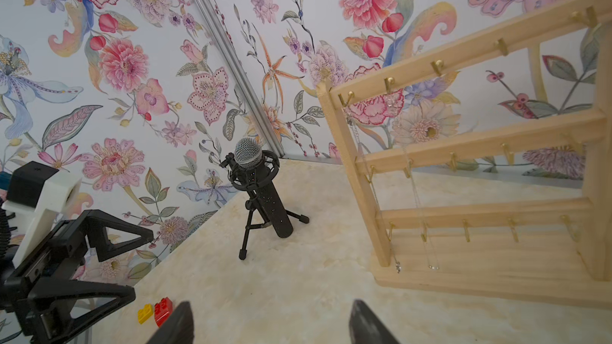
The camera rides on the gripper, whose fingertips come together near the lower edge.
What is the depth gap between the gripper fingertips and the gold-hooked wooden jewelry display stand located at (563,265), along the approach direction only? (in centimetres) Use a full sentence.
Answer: The forward distance from the fingertips along the gripper's axis to the gold-hooked wooden jewelry display stand located at (563,265) is 14.7 centimetres.
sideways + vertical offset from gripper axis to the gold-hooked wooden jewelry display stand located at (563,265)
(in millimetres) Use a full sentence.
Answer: In the tool frame, pointing the fingers straight at the gold-hooked wooden jewelry display stand located at (563,265) calls for a shift of 319 millimetres right and 121 millimetres down.
